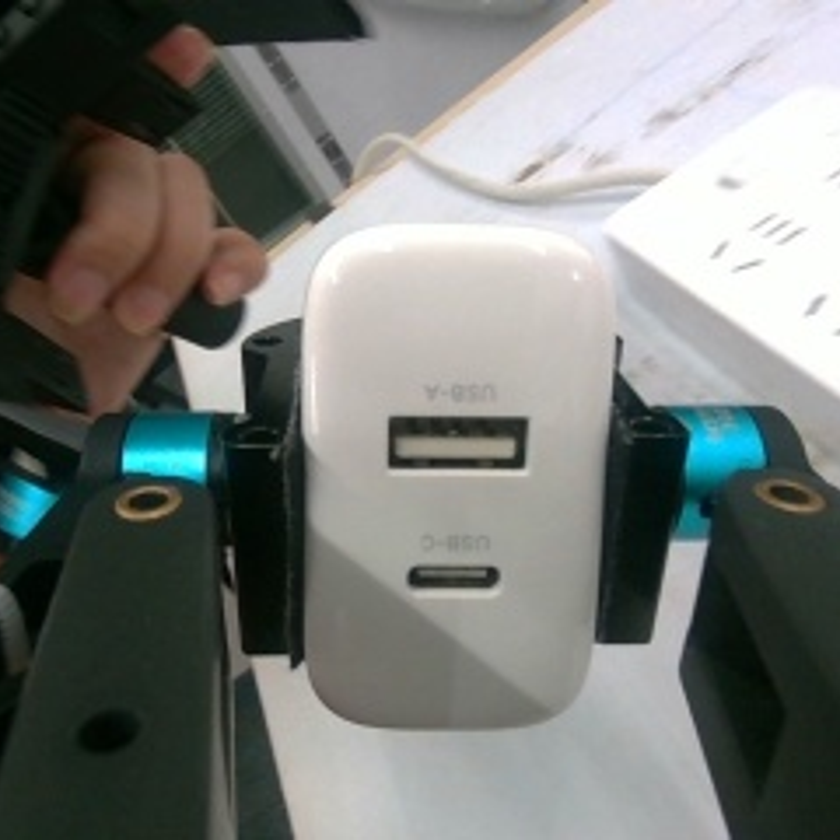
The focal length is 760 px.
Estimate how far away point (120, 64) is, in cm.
15.1
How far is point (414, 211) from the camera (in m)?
0.447
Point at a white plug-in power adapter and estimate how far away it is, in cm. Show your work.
Pixel: (460, 330)
Edge pixels: (458, 225), (458, 726)
Size in pixels = 726 - 225 = 501 px
Actual size ≈ 5.9 cm
Depth = focal length · actual size / size in pixels = 760 · 5.9 / 501 = 9.0 cm
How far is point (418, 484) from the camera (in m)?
0.086
